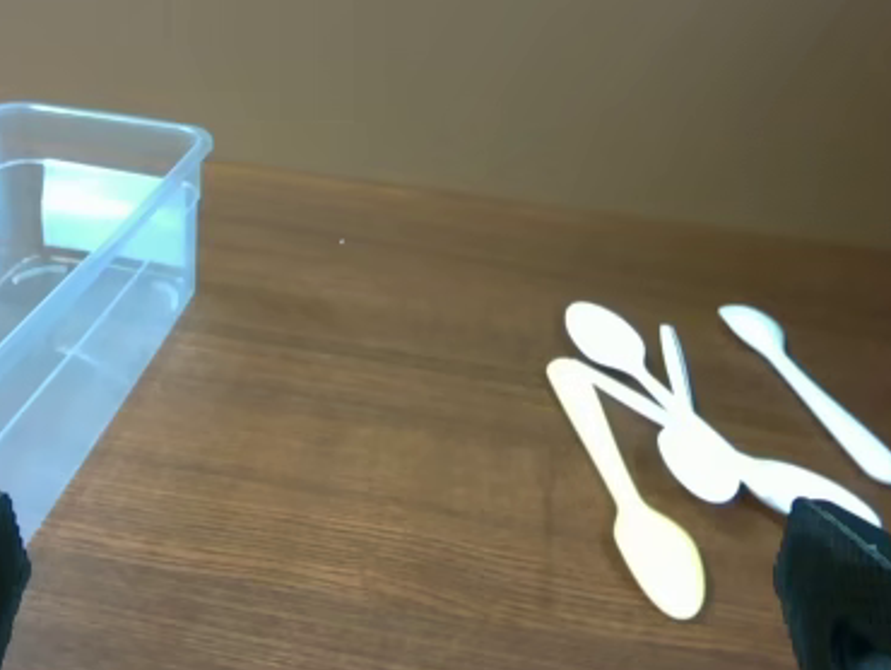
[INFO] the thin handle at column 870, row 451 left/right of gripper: right
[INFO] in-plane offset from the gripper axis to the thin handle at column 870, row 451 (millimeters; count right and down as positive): (240, 190)
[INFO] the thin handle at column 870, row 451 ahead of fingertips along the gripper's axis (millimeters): 248
